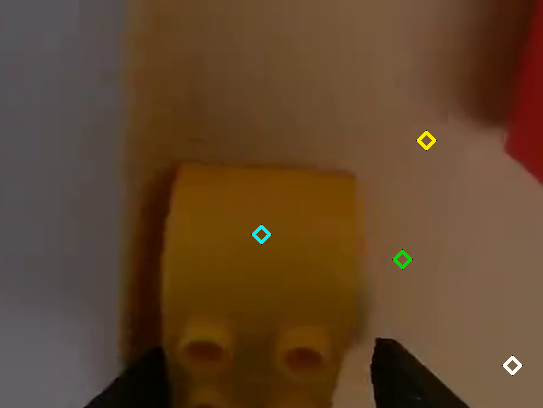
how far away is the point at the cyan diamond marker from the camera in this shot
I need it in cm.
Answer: 7.7
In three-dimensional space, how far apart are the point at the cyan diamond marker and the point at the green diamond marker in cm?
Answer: 3.7
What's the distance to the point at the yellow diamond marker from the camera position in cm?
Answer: 8.4
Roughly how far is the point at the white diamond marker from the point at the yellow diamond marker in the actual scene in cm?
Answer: 6.8
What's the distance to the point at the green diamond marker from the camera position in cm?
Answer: 9.7
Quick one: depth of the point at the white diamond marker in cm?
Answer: 11.2
